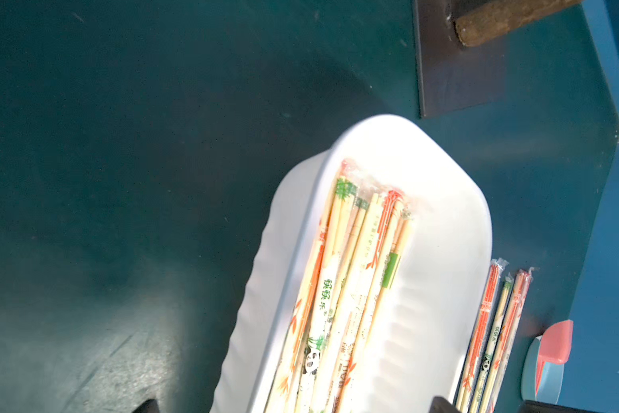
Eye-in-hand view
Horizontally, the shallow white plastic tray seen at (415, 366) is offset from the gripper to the right.
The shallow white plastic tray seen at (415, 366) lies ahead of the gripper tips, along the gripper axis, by 79 mm.
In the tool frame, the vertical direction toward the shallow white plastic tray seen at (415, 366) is down.
